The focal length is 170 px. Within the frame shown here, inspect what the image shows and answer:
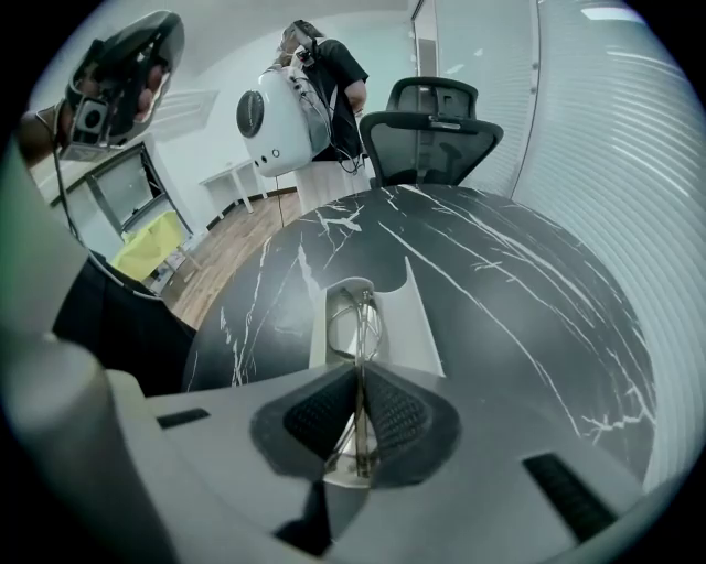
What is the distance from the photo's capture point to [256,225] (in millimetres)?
1716

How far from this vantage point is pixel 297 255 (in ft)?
0.797

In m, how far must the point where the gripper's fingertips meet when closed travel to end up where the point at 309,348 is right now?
0.060

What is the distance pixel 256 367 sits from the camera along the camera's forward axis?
0.457 feet

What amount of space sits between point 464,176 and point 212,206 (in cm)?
291.2

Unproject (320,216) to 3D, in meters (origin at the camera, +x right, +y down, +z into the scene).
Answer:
(-0.074, -0.126, 0.314)

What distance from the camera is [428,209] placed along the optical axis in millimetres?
297

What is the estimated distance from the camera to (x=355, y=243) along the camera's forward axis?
24.5 cm

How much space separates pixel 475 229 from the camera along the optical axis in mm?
246

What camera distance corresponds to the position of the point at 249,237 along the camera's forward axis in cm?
156.2

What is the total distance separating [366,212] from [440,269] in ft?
0.599

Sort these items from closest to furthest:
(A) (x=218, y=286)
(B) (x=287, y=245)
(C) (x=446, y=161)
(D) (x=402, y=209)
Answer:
(B) (x=287, y=245), (D) (x=402, y=209), (C) (x=446, y=161), (A) (x=218, y=286)

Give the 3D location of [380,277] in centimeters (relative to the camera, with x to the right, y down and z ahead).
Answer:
(2.7, -0.3, 19.8)

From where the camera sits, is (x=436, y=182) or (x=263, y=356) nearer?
(x=263, y=356)

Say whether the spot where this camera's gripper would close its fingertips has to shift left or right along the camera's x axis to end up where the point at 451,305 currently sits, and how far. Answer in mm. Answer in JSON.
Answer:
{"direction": "right", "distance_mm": 107}

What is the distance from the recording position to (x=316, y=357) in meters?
0.141

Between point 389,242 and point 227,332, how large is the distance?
0.810 feet

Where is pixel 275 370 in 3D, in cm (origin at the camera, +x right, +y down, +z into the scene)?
(-7.8, 8.7, 13.7)

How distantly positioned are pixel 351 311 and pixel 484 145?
0.735 m

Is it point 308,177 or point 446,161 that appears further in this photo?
point 308,177

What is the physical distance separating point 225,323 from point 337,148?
718 millimetres

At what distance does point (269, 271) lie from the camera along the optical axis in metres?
0.226

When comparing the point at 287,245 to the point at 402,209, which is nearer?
the point at 287,245

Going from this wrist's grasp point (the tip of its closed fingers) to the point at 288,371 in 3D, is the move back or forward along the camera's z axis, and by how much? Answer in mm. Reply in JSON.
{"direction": "forward", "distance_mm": 29}

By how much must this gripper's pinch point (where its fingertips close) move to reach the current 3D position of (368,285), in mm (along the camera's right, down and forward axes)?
(19, -47, 61)

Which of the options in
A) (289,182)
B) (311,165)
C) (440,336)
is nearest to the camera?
(440,336)

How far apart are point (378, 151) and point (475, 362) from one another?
68.2 centimetres
